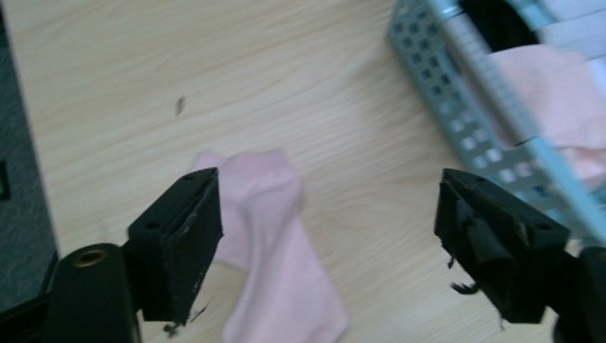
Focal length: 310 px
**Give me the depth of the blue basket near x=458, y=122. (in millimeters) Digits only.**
221

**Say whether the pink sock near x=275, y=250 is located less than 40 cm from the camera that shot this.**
Yes

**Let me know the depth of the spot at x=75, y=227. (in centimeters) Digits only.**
22.1

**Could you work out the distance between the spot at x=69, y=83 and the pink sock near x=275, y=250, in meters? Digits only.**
0.217

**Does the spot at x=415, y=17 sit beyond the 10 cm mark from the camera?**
Yes

